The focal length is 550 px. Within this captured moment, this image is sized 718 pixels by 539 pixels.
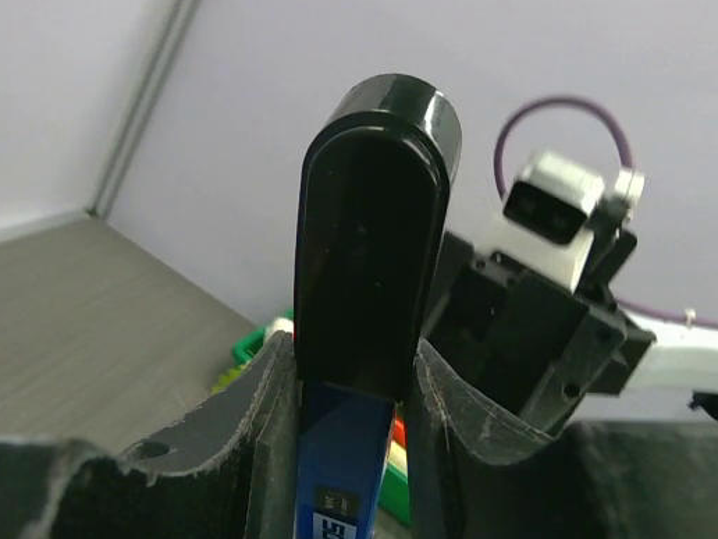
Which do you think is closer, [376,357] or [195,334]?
[376,357]

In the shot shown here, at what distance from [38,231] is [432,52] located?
0.610m

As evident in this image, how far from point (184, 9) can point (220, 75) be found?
4.04 inches

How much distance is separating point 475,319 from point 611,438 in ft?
0.888

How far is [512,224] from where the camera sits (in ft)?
1.004

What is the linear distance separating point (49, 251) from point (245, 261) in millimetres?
287

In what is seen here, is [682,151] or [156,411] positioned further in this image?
[682,151]

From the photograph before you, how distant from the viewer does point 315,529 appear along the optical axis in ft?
0.531

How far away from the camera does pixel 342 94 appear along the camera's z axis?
805 millimetres

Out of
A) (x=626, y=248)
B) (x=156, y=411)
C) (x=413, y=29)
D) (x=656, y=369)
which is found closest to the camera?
(x=626, y=248)

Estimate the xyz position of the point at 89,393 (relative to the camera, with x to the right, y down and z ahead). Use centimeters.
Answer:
(-29.0, 13.4, 58.6)

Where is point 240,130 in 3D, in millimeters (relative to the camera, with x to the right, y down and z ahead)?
(-184, -215, 852)

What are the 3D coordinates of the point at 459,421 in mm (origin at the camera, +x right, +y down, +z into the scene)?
(16, 24, 85)

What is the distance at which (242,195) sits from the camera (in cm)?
88.2

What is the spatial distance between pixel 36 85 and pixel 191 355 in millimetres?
383

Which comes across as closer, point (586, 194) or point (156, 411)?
point (586, 194)

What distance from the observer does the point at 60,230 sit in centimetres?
80.7

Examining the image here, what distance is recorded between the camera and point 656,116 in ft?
2.331

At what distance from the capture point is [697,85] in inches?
27.08

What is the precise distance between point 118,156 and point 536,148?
0.649 m

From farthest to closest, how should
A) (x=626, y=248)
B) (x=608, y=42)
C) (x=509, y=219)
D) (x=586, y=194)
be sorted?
(x=608, y=42), (x=626, y=248), (x=509, y=219), (x=586, y=194)

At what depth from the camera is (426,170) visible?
94 mm

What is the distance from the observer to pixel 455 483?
0.067 metres
